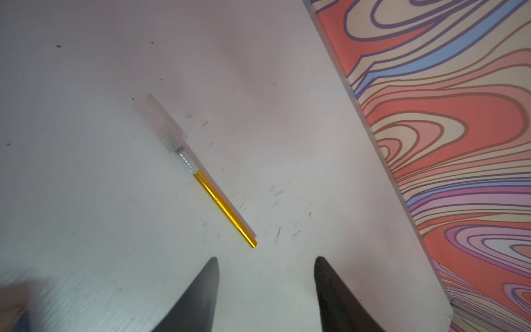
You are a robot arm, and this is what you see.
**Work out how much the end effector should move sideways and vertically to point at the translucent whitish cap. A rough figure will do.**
82 millimeters to the left and 47 millimeters up

